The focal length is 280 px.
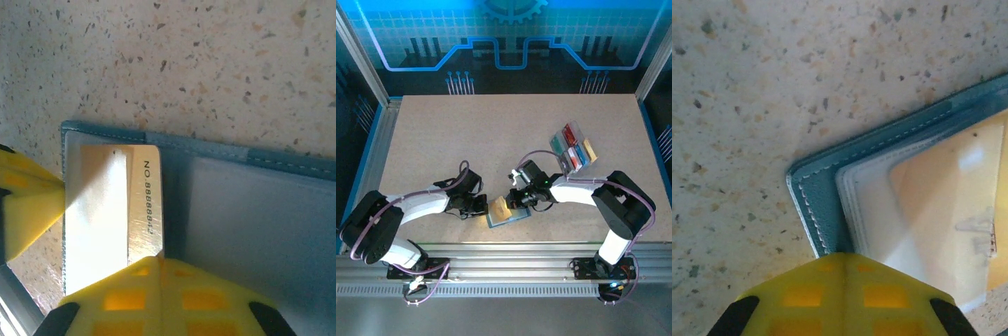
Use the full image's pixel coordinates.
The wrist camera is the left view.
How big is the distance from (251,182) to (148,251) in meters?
0.043

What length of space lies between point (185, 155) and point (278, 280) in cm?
5.2

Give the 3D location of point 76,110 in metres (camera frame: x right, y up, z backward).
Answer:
(-0.046, 0.029, -0.137)

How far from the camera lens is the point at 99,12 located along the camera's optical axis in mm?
119

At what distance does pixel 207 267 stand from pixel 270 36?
0.260ft

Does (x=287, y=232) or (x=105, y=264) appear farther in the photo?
(x=105, y=264)

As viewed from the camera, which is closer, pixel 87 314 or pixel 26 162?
pixel 87 314

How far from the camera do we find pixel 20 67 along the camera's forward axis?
0.163 meters

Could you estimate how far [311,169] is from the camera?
0.079 metres

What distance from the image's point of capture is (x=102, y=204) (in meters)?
0.117

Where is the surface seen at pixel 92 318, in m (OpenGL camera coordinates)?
(-0.016, -0.032, -0.057)

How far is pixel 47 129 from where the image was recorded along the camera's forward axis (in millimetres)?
156

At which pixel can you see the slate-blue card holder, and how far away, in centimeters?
(284, 231), 8.5 centimeters

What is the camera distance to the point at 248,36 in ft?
0.277

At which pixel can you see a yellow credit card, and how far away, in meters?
(143,203), 0.099 meters

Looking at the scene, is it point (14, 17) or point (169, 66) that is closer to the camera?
point (169, 66)

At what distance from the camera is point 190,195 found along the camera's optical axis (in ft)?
0.333

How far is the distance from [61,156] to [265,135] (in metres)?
0.107

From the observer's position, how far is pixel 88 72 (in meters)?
0.128
